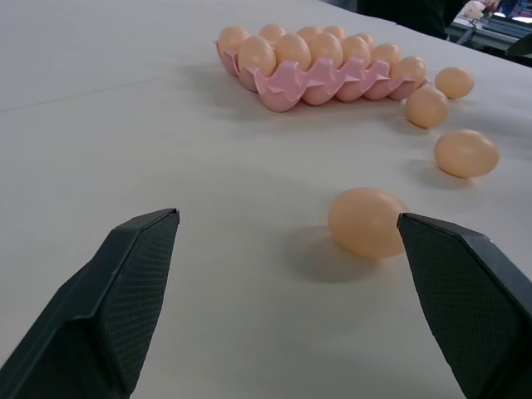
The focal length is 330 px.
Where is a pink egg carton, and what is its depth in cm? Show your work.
Position in the image: (291, 85)
Edges: (316, 105), (319, 59)
Span in the image = √((319 − 316)² + (105 − 59)²) = 46 px
Real span ≈ 4.4 cm
Depth = focal length × real span ÷ span in the image = 330 × 4.4 ÷ 46 = 31.6 cm
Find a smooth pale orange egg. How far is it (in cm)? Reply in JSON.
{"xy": [231, 37], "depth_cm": 32.7}
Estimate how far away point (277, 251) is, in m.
0.18
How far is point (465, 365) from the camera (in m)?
0.07
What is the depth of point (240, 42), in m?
0.33
